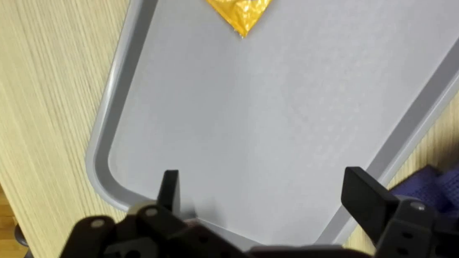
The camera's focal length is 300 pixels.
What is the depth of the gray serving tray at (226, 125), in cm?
29.6
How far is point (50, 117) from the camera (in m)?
0.34
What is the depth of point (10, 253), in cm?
138.8
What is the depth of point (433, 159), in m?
0.32
